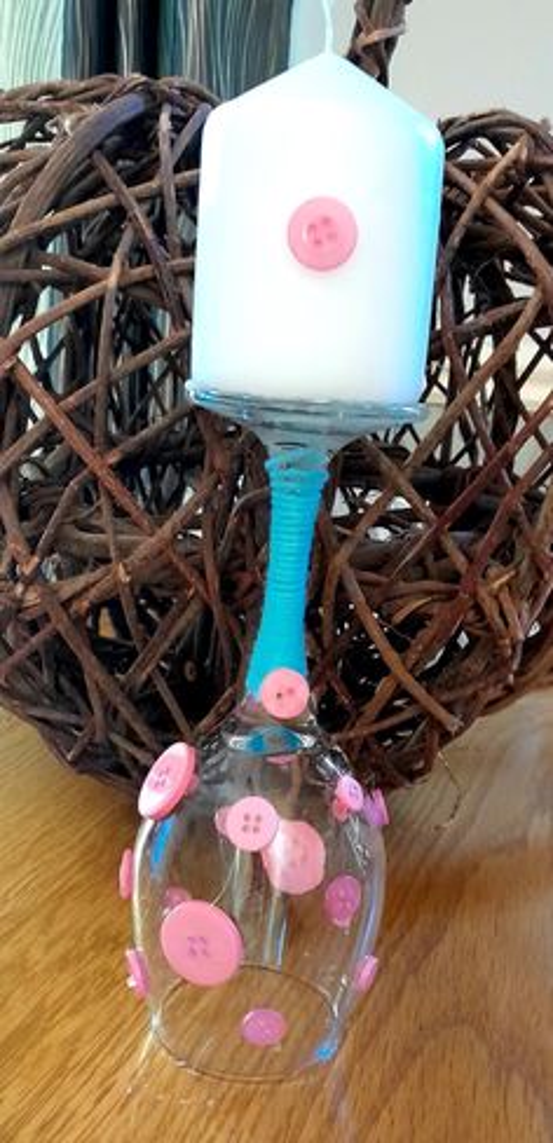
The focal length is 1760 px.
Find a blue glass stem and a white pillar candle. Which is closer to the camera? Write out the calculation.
Blue glass stem: pixel (289, 560), depth ≈ 54.1 cm
White pillar candle: pixel (315, 240), depth ≈ 49.0 cm
Comparison: 49.0 < 54.1
Closer to the camera: white pillar candle
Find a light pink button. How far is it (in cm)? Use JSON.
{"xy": [296, 858], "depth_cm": 55.1}
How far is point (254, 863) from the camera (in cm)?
56.5
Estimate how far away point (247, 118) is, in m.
0.500
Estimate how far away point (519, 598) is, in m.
0.609
